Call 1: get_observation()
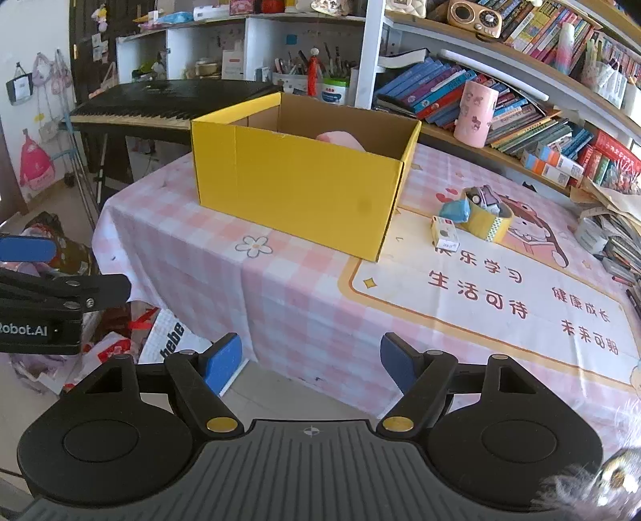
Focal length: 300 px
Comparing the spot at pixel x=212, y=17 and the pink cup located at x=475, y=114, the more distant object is the spot at pixel x=212, y=17.
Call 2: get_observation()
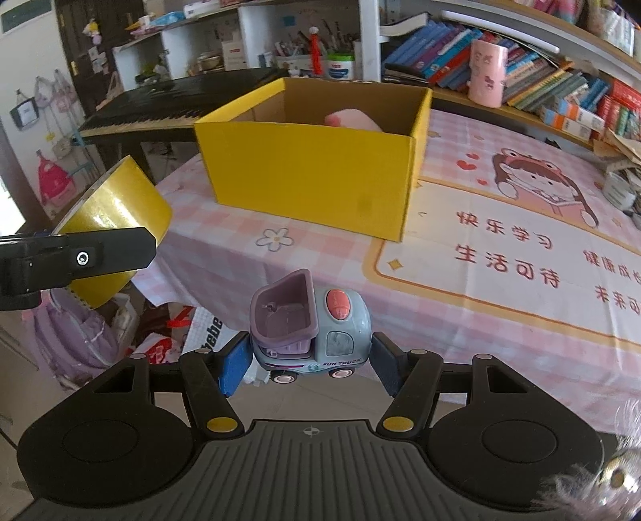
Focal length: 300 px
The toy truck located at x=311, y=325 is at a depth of 10.8 centimetres.
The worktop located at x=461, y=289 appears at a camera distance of 25.3 centimetres.
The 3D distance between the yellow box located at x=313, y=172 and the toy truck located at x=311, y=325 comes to 20.2 centimetres.
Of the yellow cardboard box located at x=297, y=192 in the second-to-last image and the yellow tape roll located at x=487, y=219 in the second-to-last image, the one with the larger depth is the yellow tape roll.
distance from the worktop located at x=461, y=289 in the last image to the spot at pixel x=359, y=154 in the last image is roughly 15.4 centimetres
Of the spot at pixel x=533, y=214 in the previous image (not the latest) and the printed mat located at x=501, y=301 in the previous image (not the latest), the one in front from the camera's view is the printed mat located at x=501, y=301 in the previous image (not the latest).
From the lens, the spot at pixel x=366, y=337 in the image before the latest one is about 27.0 centimetres away.
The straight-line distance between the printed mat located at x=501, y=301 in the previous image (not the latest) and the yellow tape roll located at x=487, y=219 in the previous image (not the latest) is 12.9 centimetres.
